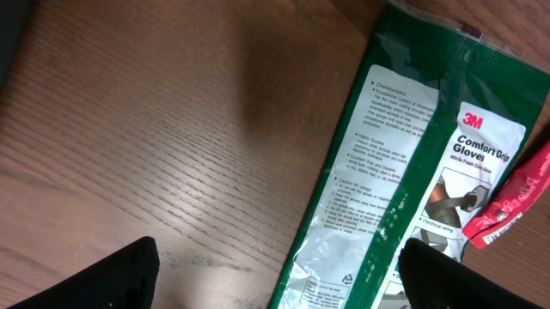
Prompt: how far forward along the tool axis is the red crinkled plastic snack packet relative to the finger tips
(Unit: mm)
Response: Approx. 101 mm.

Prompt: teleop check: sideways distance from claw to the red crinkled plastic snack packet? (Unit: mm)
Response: Something like 182 mm right.

